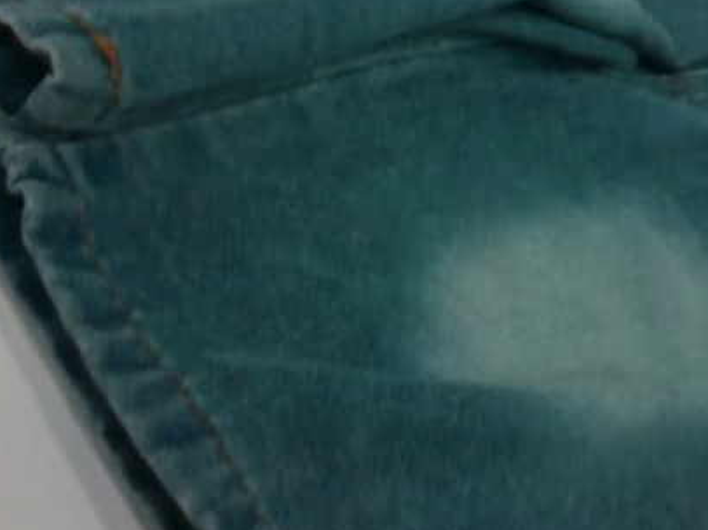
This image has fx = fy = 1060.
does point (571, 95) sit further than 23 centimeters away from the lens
yes
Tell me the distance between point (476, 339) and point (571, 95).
13.2 centimeters
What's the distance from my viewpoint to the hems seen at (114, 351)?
21.1 centimeters
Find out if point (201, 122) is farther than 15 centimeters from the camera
yes
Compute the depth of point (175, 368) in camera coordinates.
21.6 centimeters
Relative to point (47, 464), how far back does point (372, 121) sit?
11.0 centimeters
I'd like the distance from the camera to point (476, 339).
27.2 centimeters
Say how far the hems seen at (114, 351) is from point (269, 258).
5.0 centimeters
